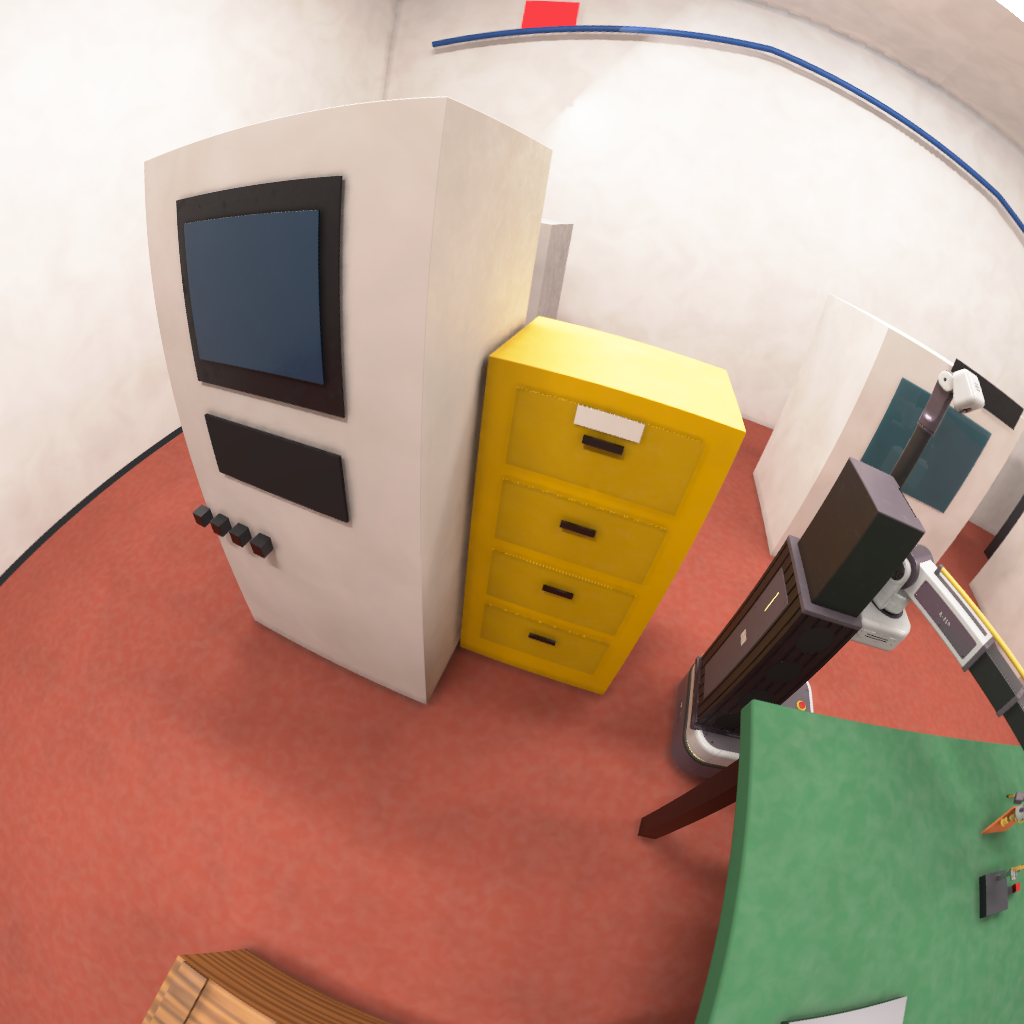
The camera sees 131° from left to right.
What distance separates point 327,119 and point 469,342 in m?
0.543

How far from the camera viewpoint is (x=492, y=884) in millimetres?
1082

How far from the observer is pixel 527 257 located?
1072mm

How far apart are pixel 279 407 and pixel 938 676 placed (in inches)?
142.55

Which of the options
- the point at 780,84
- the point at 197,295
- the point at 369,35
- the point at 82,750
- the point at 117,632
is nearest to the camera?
the point at 197,295

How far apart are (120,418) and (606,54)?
4827 millimetres

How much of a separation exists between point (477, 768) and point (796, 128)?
497.9cm

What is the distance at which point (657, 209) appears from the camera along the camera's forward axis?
321.2cm

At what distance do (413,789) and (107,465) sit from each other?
2841 millimetres

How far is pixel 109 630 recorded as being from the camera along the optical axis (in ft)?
4.754

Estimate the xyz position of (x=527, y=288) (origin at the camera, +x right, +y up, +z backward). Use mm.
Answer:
(44, 637, -1172)

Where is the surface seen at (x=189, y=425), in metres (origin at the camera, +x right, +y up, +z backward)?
(-0.944, 0.253, -1.063)

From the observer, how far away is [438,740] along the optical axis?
1.463 metres

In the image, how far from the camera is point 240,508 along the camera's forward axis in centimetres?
120.5

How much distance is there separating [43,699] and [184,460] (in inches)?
71.19

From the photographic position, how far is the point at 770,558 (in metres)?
2.478

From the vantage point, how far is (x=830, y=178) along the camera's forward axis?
95.53 inches

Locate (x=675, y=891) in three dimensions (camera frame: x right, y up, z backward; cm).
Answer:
(55.9, -129.7, -107.5)

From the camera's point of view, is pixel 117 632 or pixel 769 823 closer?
pixel 769 823

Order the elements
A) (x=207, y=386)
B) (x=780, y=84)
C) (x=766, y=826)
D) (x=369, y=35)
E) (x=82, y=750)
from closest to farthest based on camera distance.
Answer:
1. (x=766, y=826)
2. (x=207, y=386)
3. (x=82, y=750)
4. (x=780, y=84)
5. (x=369, y=35)

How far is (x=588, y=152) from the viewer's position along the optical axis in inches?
120.57

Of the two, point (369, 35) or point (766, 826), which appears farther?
point (369, 35)

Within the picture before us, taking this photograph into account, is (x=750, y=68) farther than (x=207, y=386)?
Yes
